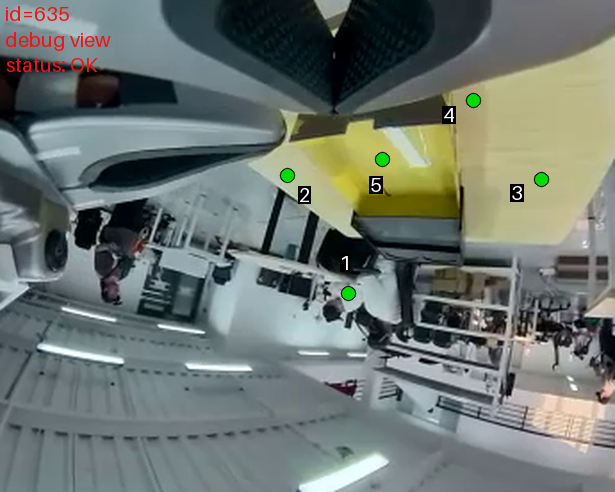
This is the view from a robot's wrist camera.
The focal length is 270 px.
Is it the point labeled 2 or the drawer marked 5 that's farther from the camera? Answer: the point labeled 2
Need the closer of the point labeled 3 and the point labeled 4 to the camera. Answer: the point labeled 4
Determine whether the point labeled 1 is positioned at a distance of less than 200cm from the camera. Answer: no
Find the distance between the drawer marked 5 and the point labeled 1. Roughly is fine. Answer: about 202cm
